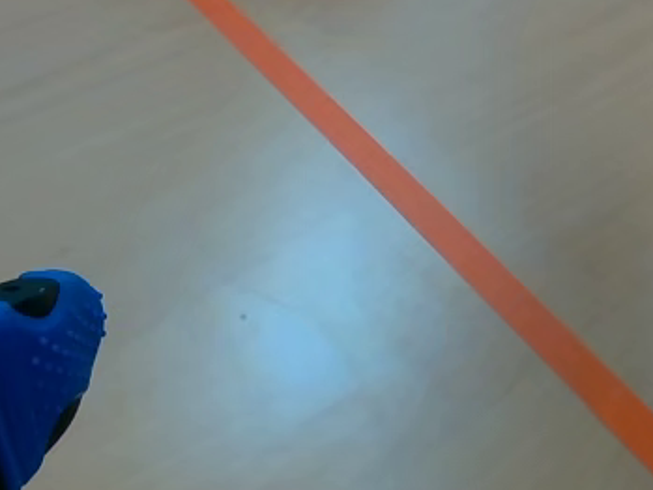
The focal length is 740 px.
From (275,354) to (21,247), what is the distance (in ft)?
0.404

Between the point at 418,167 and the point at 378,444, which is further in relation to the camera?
the point at 418,167

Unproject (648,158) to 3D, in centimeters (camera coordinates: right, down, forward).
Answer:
(15.8, -4.3, 35.9)

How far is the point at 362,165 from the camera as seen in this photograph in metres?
0.352

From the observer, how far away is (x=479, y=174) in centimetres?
35.1

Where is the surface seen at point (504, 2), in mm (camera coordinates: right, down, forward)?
(100, -137, 418)

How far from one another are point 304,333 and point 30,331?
0.215 m

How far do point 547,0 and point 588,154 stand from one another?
0.367 ft

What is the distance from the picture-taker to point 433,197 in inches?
13.52

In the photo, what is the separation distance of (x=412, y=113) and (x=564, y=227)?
0.094 metres

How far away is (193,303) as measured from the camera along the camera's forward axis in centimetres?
31.0

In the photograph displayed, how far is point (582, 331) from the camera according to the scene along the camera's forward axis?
1.009 feet

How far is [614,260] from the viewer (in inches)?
12.87

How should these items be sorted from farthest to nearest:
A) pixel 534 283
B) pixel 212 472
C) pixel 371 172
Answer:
pixel 371 172, pixel 534 283, pixel 212 472

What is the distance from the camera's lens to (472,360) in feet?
0.982

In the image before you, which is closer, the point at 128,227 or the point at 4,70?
the point at 128,227

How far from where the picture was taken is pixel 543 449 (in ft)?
0.918

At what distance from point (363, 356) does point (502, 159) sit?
4.91 inches

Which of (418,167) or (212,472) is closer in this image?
(212,472)

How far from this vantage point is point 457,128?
367 mm

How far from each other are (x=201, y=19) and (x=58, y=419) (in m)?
0.338

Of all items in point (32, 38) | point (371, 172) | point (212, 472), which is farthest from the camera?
point (32, 38)

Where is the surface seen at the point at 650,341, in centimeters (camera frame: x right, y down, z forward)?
(13.6, 4.1, 30.6)
